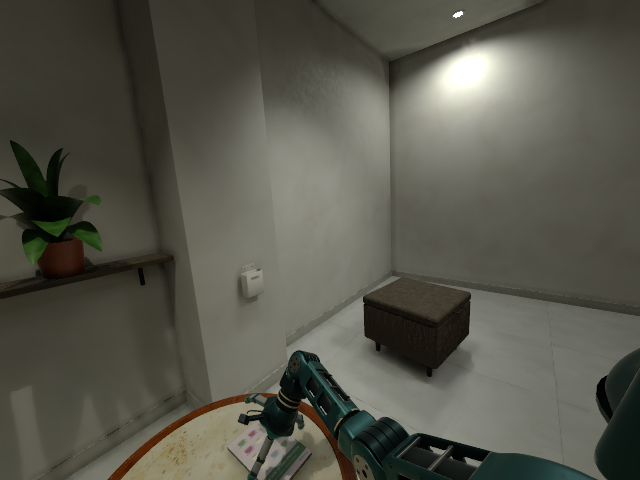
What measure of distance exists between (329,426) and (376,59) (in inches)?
129.55

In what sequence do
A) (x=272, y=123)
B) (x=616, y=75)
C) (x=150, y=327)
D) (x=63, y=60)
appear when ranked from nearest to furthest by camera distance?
(x=63, y=60) → (x=150, y=327) → (x=272, y=123) → (x=616, y=75)

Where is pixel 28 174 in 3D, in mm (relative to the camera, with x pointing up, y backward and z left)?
(233, -914, 1036)

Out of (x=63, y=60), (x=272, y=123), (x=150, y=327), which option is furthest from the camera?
(x=272, y=123)

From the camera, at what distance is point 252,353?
146.8 cm

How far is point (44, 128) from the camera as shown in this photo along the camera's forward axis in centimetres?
101.1

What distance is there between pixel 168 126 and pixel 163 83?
164mm

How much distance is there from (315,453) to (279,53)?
2151 mm

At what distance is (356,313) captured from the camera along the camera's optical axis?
8.061ft

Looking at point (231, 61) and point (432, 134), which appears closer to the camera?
point (231, 61)

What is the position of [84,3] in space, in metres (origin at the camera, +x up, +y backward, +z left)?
(0.989, -1.074, 0.984)

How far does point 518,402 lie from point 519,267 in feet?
5.352

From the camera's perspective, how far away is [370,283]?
2.998 m

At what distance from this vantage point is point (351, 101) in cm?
245.9

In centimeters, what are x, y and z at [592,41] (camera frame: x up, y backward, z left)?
(155.2, -200.8, -213.0)

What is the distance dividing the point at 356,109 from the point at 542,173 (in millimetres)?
1804

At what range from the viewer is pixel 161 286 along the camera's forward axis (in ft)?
4.506

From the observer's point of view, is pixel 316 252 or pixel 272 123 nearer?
pixel 272 123

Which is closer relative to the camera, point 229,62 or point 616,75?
point 229,62

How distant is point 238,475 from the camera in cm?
65.6

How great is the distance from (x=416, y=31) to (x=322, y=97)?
4.060 ft

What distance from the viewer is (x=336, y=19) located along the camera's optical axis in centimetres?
219.6

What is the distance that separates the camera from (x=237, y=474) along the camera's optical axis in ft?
2.159
